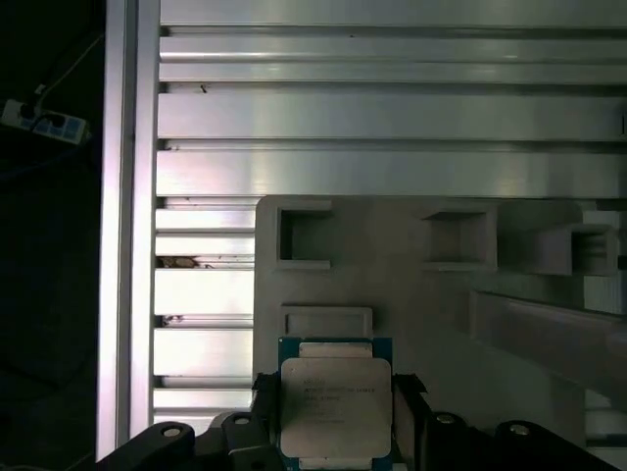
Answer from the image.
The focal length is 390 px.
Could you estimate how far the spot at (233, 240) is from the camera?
26.1 centimeters.
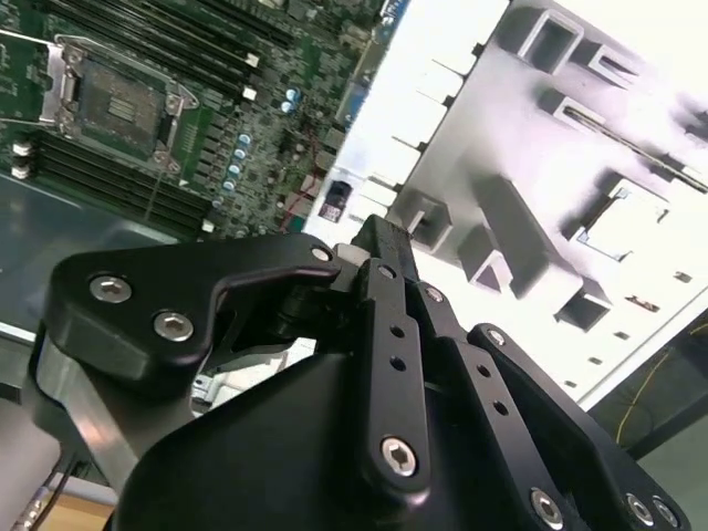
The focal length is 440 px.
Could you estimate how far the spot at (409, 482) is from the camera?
5.9 centimeters.
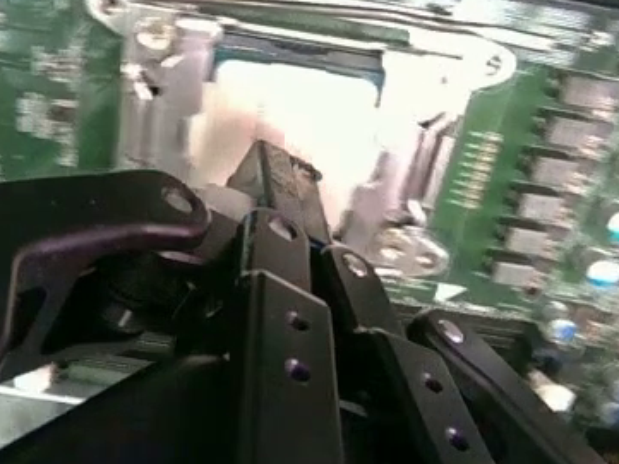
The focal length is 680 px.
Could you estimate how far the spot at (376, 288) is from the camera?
12.7 centimeters.
